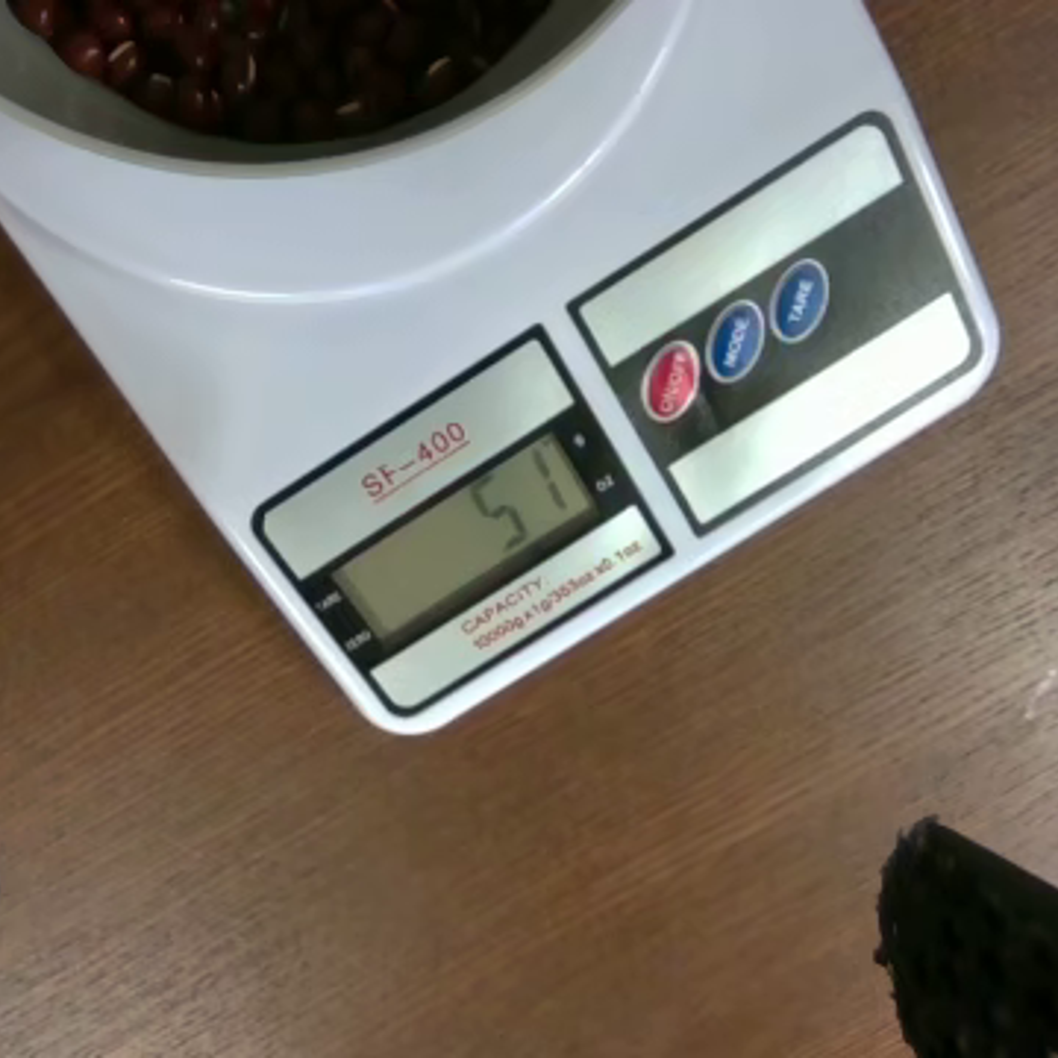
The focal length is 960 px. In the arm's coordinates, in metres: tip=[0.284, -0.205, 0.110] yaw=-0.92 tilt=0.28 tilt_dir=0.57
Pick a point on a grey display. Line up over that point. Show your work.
Grey display: pixel (498, 551)
Going straight down, the gripper lands at: (439, 608)
Offset right in the picture: about 0.012 m
Offset up in the picture: about 0.012 m
Picture right, in the arm's axes = (cos(yaw), sin(yaw)) = (cos(-0.92), sin(-0.92)) = (0.606, -0.796)
Picture up, in the arm's axes = (-sin(yaw), cos(yaw)) = (0.796, 0.606)
Move = offset right * picture right + offset up * picture up = 0.012 * (0.606, -0.796) + 0.012 * (0.796, 0.606) = (0.017, -0.002) m
Target = tip + move = (0.284, -0.205) + (0.017, -0.002) = (0.301, -0.207) m
Length of the move = sqrt(0.017^2 + (-0.002)^2) = 0.017 m
Lined up before the move (within 0.02 m)? 0.017 < 0.02, so yes
